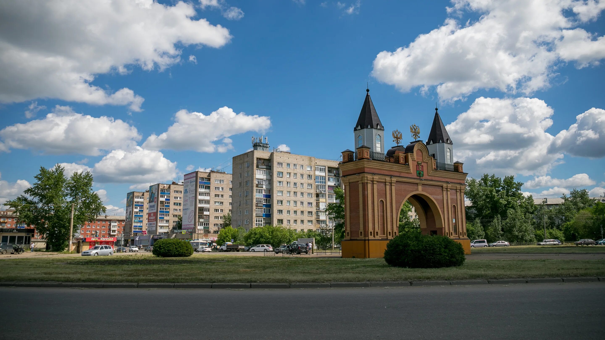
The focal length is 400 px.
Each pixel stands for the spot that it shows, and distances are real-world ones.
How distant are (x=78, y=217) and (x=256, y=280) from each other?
54.3m

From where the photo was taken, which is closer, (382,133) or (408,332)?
(408,332)

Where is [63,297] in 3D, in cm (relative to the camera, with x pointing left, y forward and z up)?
(621, 1044, -332)

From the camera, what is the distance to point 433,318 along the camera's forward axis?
7387mm

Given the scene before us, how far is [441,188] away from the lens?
127 ft

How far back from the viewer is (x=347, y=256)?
33312mm

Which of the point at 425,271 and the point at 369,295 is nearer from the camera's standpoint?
the point at 369,295

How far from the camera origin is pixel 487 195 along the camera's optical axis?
7812cm

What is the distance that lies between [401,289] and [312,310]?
4.36 metres

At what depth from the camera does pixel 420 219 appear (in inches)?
1570

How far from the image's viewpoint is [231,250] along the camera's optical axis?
234 feet

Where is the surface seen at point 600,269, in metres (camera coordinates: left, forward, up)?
(-11.59, 15.67, -3.86)

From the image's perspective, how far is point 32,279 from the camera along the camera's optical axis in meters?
13.6

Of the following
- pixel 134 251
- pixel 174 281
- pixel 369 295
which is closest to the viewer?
pixel 369 295

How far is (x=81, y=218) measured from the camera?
58.1m

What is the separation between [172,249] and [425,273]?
24.3 meters

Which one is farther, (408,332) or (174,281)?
(174,281)

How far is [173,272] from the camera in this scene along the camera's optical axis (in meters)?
16.1

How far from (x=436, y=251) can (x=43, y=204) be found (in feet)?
188

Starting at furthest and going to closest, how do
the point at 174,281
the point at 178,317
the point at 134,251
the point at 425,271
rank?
the point at 134,251 → the point at 425,271 → the point at 174,281 → the point at 178,317

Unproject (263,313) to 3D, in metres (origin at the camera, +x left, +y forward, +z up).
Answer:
(0.78, 8.02, -2.87)

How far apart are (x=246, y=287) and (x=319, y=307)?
4470mm

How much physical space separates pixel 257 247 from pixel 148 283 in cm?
5433
